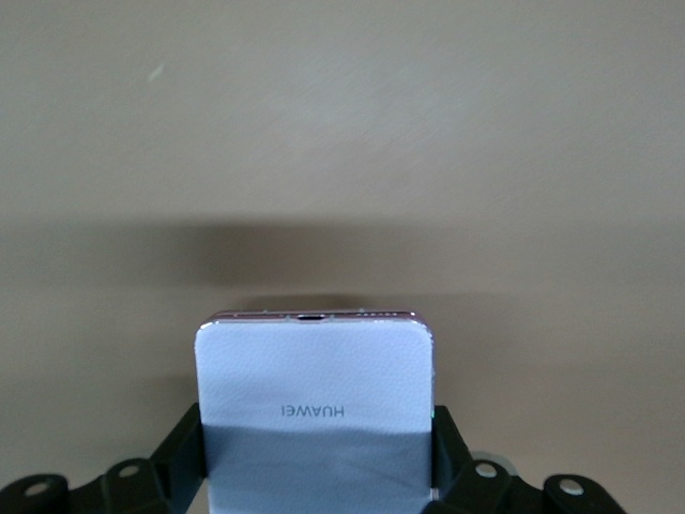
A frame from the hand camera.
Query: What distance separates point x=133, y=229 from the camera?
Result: 7.0 in
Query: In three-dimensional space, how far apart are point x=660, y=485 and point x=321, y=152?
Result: 10.0 in
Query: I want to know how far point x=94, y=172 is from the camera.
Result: 6.8 in
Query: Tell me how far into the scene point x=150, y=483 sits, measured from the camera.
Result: 4.1 in
